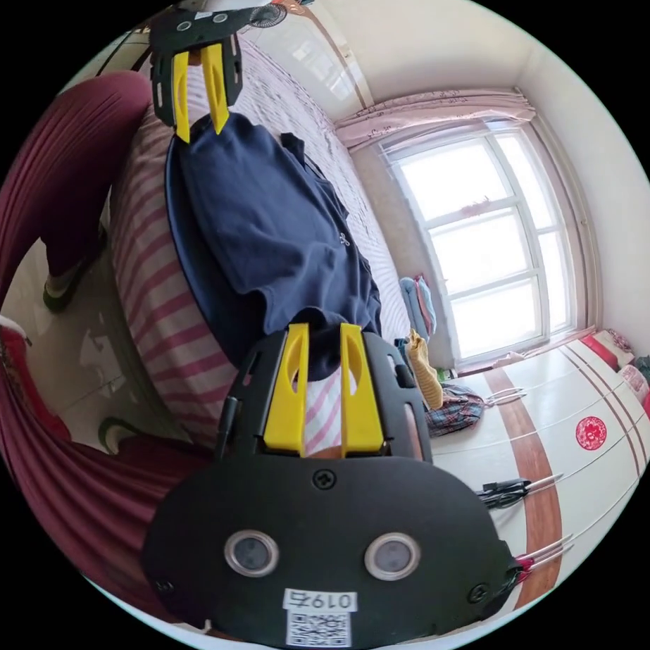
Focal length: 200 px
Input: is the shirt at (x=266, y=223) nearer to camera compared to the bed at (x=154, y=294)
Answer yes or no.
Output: No
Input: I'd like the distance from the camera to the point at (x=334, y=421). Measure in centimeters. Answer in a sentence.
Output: The camera is separated from the point at (x=334, y=421) by 26.9 cm.
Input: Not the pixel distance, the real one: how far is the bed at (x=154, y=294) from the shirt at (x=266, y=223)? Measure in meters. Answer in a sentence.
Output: The 3D distance between the bed at (x=154, y=294) and the shirt at (x=266, y=223) comes to 0.166 m.
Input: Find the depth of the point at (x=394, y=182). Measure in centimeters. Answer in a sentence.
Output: In this image, the depth of the point at (x=394, y=182) is roughly 165.6 cm.
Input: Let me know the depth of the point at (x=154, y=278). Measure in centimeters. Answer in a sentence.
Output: Relative to the camera, the point at (x=154, y=278) sits at a depth of 16.7 cm.
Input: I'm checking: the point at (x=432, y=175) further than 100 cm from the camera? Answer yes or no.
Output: Yes
